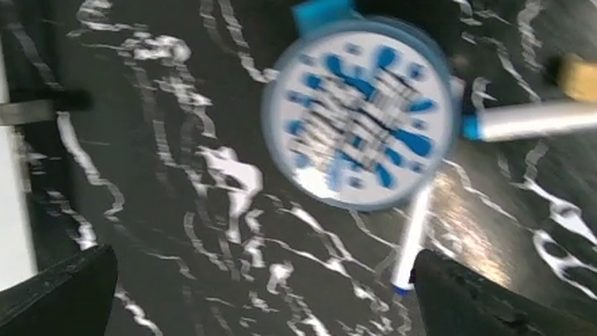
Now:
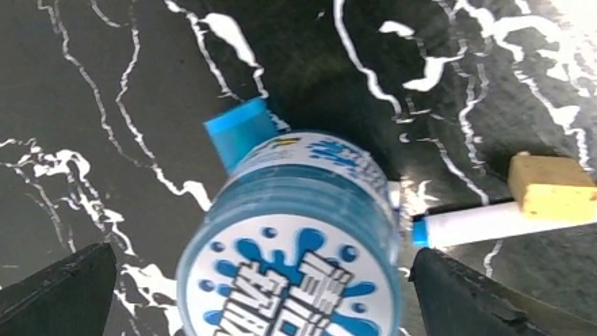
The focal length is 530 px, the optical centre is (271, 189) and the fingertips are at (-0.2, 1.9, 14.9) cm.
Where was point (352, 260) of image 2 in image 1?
[419, 79]
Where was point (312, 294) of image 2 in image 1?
[381, 110]
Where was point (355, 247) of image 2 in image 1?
[423, 66]
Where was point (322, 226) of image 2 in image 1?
[398, 45]
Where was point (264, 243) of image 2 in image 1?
[346, 58]
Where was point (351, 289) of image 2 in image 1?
[414, 106]
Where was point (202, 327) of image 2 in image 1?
[282, 136]
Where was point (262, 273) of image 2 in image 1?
[341, 87]
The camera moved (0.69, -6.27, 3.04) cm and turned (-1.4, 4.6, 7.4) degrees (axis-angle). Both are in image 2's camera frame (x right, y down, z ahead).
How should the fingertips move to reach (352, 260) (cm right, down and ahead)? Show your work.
In image 1: (419, 79)
Lens distortion: small
Corrected for the turn = (419, 79) rotated by (1.4, -4.6, -7.4) degrees = (359, 52)
Shift in y = 52 - 260 = -208 px
Pixels from centre = 52 - 189 = -137 px
Depth = (focal length * move down - pixels from centre * move ahead) / shift = (530 * (-6.27) - (-137) * 3.04) / (-208) = (-3323.1 - (-416.48)) / (-208) = -2906.62 / (-208) = 14.0 cm
Right of the camera = (x - centre x) * depth / focal length = (352 - 271) * 14.0 / 530 = 2.1 cm
Down from the camera = (y - centre y) * depth / focal length = (260 - 189) * 14.0 / 530 = 1.9 cm
Offset = (right, down, depth) - fingertips = (2.1, 1.9, 14.0) - (-0.2, 1.9, 14.9) = (2.3, 0.0, -0.9) cm
Between the fingers? maybe
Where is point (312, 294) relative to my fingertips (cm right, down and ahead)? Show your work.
In image 1: (381, 110)
Lens distortion: small
Corrected for the turn = (381, 110) rotated by (1.4, -4.6, -7.4) degrees = (326, 87)
Shift in y = 87 - 294 = -207 px
Pixels from centre = 87 - 189 = -102 px
Depth = (focal length * move down - pixels from centre * move ahead) / shift = (530 * (-6.27) - (-102) * 3.04) / (-207) = (-3323.1 - (-310.08)) / (-207) = -3013.02 / (-207) = 14.6 cm
Right of the camera = (x - centre x) * depth / focal length = (312 - 271) * 14.6 / 530 = 1.1 cm
Down from the camera = (y - centre y) * depth / focal length = (294 - 189) * 14.6 / 530 = 2.9 cm
Offset = (right, down, depth) - fingertips = (1.1, 2.9, 14.6) - (-0.2, 1.9, 14.9) = (1.3, 1.0, -0.3) cm
Between the fingers? yes
